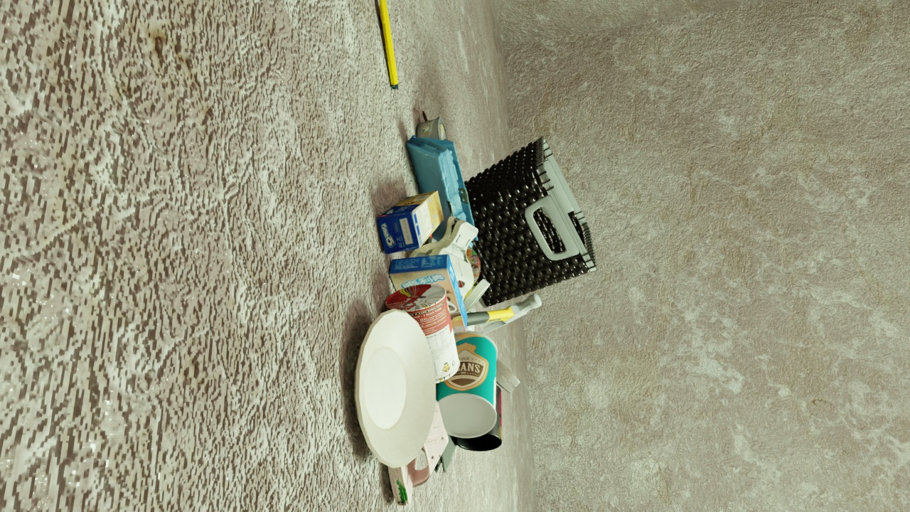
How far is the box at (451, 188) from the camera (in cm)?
118.1
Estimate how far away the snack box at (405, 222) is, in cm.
99.8
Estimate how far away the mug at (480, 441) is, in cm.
114.7
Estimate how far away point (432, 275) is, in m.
0.97
